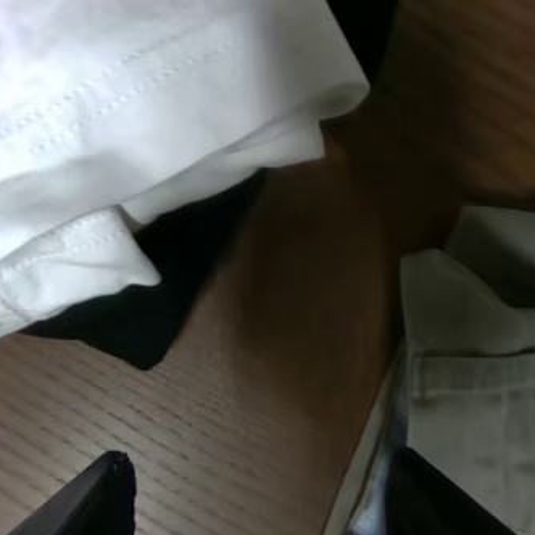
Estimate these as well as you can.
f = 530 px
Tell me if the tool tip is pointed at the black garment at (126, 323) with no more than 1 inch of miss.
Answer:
no
